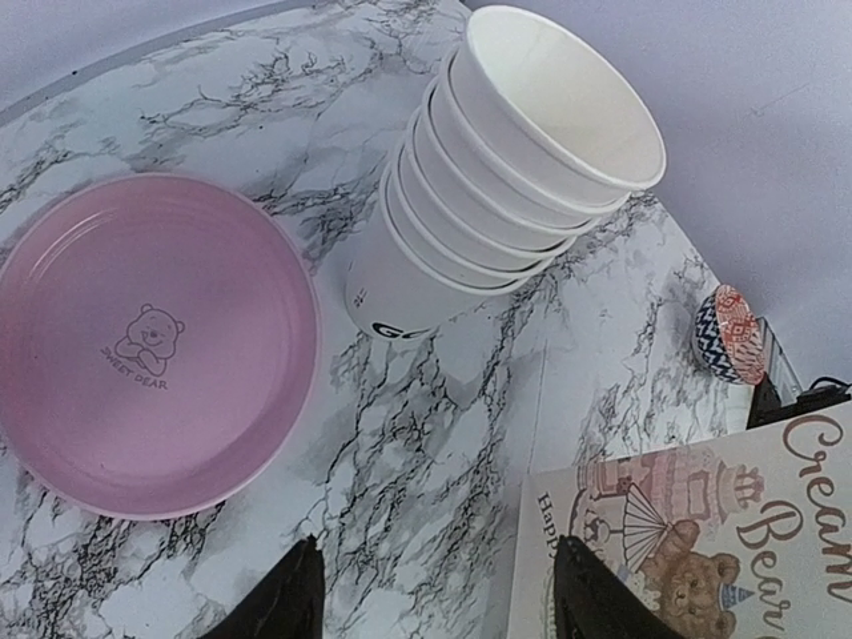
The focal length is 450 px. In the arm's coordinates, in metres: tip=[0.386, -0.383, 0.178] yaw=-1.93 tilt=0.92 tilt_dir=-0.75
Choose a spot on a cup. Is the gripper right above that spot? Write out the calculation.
Cup: pixel (546, 100)
Going straight down, the gripper lands at: (307, 526)
Offset right in the image: about 0.053 m
Offset up in the image: about 0.172 m
Image right, in the arm's axes = (cos(yaw), sin(yaw)) = (cos(-1.93), sin(-1.93)) = (-0.352, -0.936)
Image up, in the arm's axes = (-sin(yaw), cos(yaw)) = (0.936, -0.352)
Move = offset right * image right + offset up * image up = 0.053 * (-0.352, -0.936) + 0.172 * (0.936, -0.352) = (0.142, -0.110) m
New position = tip + move = (0.386, -0.383) + (0.142, -0.110) = (0.528, -0.493) m
Distance to move = sqrt(0.142^2 + (-0.110)^2) = 0.180 m
Lined up (within 0.02 m)? 0.180 >= 0.02, so no
